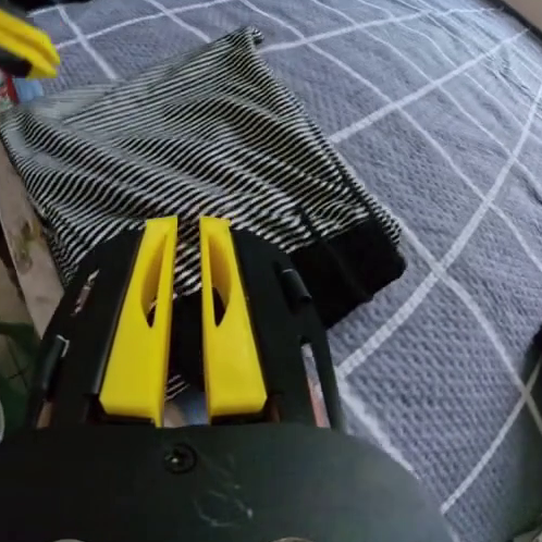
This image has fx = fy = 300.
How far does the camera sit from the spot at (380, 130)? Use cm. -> 33.1 centimetres
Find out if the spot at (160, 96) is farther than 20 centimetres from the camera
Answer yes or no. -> yes
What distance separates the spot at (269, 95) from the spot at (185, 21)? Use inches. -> 9.7 inches
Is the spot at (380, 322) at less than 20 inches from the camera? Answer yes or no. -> yes
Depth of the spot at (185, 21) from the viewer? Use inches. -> 13.4 inches
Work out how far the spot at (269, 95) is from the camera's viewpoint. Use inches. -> 10.2 inches
